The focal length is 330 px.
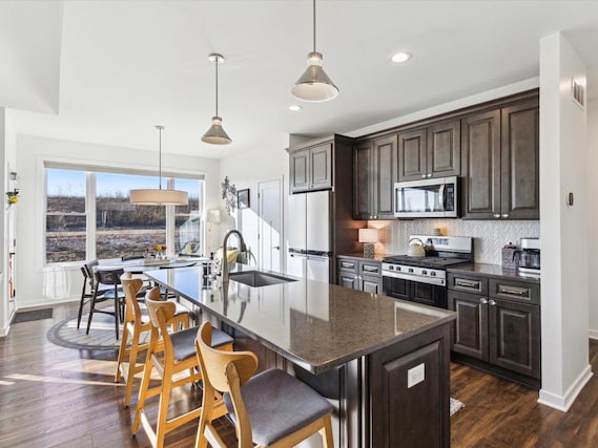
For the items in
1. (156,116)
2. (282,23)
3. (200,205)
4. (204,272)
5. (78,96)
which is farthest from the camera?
(200,205)

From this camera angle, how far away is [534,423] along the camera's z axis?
214 centimetres

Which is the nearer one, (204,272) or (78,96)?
(204,272)

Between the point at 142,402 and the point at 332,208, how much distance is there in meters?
2.85

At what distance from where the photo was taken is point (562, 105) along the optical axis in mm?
2337

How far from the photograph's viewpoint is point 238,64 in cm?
285

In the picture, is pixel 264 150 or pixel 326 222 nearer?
pixel 326 222

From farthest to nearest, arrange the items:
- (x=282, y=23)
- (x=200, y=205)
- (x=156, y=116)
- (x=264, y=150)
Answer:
(x=200, y=205) → (x=264, y=150) → (x=156, y=116) → (x=282, y=23)

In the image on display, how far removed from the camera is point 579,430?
2.05m

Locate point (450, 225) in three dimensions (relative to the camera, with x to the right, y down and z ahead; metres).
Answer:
(1.73, 0.01, 3.72)

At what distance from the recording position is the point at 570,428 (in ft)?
6.80

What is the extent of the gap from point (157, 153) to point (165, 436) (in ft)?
18.4

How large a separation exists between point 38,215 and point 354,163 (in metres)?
5.08

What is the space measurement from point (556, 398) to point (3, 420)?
3.86 m

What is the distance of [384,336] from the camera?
1265mm

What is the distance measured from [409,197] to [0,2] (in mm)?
3703

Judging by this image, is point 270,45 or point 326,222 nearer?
point 270,45

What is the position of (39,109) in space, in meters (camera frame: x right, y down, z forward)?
(-3.16, -1.40, 4.17)

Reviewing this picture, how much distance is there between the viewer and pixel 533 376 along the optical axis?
2.50 meters

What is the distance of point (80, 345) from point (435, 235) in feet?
13.5

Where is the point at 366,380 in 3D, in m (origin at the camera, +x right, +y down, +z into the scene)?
(0.26, 0.60, 1.25)

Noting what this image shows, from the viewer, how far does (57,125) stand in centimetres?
482

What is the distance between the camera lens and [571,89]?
2.47 meters
